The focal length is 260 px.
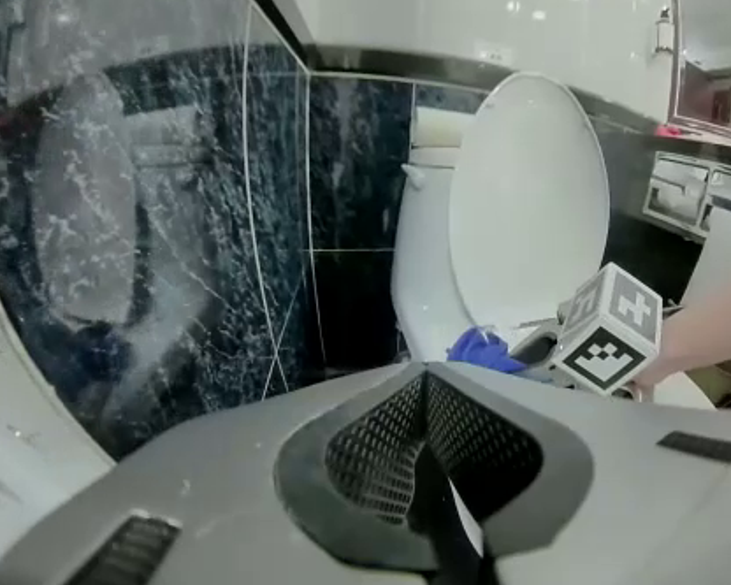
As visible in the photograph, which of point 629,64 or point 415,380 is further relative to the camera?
point 629,64

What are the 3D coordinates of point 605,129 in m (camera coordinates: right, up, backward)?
(0.677, 0.445, -0.466)

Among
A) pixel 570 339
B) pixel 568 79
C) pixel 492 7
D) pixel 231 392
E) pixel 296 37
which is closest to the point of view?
pixel 570 339

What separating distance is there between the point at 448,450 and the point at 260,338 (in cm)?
26.4

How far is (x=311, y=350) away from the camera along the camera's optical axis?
646 millimetres

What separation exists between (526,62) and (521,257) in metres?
0.492

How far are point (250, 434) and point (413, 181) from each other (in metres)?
0.459

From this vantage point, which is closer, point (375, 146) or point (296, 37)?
point (296, 37)

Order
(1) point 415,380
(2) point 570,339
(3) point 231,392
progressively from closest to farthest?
(1) point 415,380 → (2) point 570,339 → (3) point 231,392

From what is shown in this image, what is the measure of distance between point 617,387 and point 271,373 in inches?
14.62

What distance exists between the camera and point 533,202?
1.194 feet

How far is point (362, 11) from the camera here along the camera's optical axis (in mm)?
361

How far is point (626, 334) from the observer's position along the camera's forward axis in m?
0.144

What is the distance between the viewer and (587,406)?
61 mm

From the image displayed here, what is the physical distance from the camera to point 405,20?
1.206 feet

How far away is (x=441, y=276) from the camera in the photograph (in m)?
0.444

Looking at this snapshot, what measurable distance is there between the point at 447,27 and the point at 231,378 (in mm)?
701

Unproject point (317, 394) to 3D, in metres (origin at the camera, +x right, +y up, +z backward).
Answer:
(-0.017, -0.035, -0.094)

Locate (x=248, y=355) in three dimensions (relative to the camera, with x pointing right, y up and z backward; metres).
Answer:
(-0.118, -0.066, -0.274)

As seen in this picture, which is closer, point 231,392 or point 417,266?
point 231,392

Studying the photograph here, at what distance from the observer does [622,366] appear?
155 mm

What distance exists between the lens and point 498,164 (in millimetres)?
341

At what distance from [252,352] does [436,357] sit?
25.5 cm
